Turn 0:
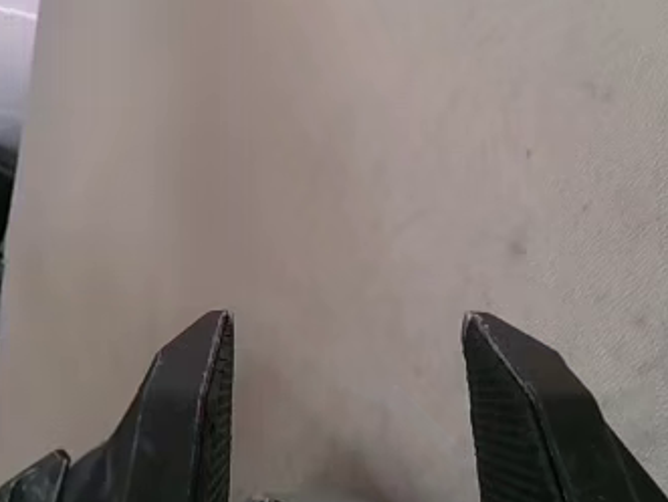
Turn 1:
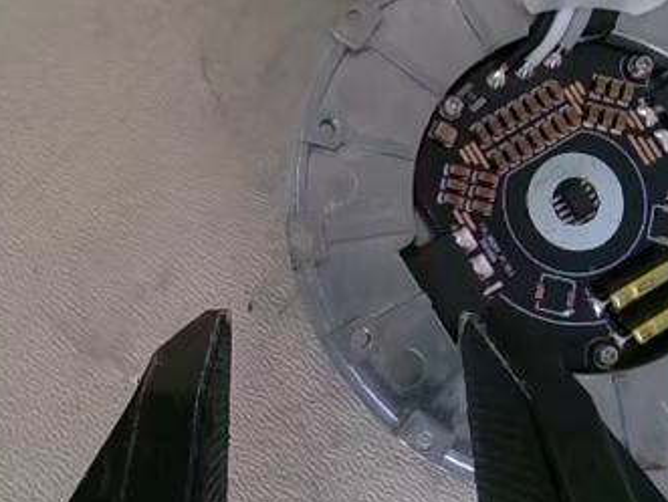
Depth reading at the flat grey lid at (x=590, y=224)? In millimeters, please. 136mm
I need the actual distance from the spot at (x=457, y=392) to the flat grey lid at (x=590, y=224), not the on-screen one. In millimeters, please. 37mm
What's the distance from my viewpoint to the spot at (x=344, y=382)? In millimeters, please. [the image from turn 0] 232mm
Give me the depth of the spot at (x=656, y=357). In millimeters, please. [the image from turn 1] 130mm
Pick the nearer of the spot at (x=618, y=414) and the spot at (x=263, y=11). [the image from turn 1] the spot at (x=618, y=414)
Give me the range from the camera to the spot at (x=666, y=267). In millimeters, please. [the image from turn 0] 150mm
